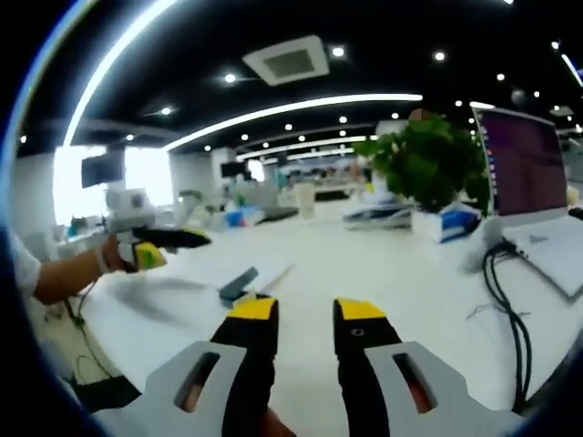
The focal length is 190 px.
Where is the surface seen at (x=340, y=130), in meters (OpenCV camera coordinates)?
(1.091, -2.344, 5.196)

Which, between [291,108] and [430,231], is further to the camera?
[291,108]

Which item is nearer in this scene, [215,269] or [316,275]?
[316,275]

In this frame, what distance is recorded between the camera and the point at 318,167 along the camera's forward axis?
205.96 inches

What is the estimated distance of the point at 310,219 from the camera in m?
0.712

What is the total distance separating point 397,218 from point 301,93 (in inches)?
156.84

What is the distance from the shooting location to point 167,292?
0.232 meters

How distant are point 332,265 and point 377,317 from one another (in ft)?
0.731

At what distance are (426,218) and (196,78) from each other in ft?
11.542

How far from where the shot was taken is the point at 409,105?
4119 mm

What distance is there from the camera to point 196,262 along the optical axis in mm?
365

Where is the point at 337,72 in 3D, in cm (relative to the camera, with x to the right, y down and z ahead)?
(62.6, -249.2, 277.5)

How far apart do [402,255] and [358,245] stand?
0.101 m

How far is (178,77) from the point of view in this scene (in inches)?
80.43

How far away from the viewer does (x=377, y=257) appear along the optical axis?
0.304 meters

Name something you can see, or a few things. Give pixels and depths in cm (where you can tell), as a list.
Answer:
- punch (238, 284)
- potted green plant (428, 159): 33.4 cm
- blue box (447, 223): 29.0 cm
- thin pale strip (279, 278): 27.9 cm
- laptop (524, 172)

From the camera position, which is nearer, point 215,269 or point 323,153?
point 215,269

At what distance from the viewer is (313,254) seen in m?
0.362
